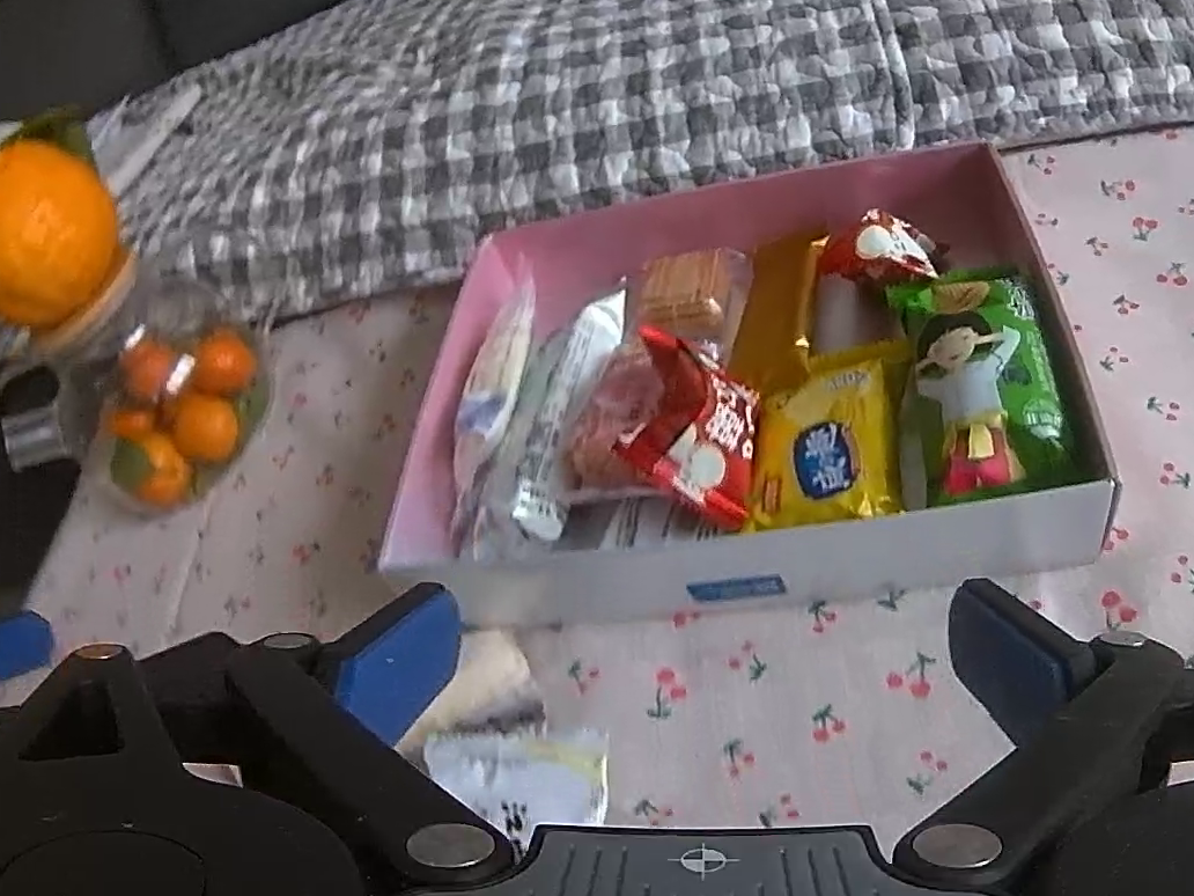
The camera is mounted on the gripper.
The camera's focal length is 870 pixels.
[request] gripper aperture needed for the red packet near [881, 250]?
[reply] Roughly 4.3 centimetres.
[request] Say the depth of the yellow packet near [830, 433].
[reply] Roughly 30.1 centimetres.
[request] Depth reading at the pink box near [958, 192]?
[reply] Roughly 38.0 centimetres.
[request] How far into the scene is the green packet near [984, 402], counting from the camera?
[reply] Roughly 26.7 centimetres.
